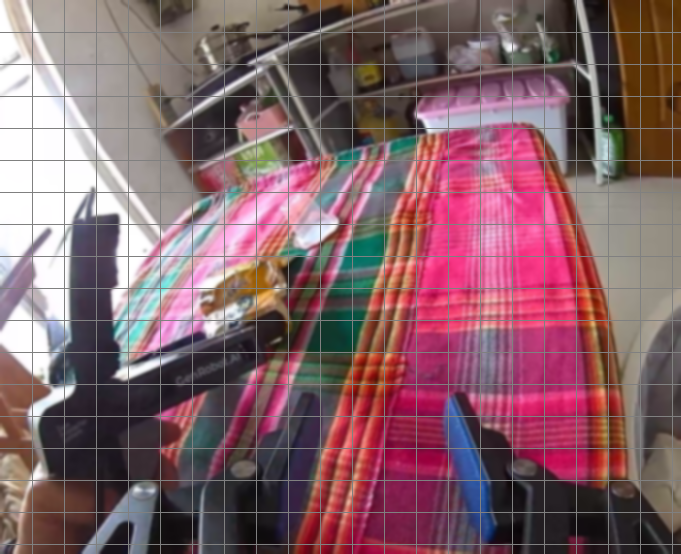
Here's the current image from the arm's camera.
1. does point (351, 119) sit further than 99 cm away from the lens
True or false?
True.
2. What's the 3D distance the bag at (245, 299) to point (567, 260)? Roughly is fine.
22 cm.
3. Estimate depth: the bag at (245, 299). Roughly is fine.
25 cm.
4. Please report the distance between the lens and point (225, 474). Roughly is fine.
7 cm.
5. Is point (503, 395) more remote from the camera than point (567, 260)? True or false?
False.
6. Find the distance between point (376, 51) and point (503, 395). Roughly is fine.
146 cm.
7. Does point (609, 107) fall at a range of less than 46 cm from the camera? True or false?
False.
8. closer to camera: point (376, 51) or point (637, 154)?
Point (637, 154).
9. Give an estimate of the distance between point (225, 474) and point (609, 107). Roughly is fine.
137 cm.
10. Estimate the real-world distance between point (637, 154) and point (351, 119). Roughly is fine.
122 cm.
